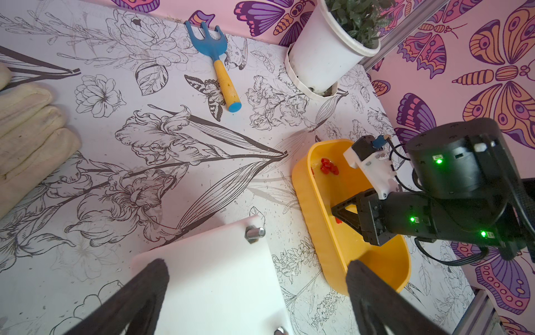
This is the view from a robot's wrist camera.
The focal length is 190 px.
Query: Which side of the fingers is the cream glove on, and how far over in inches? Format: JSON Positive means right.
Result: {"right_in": -9}
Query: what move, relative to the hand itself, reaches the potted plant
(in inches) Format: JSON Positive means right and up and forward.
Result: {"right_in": 6, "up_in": 5, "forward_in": 14}
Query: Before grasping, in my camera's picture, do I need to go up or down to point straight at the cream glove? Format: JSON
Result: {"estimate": "up"}
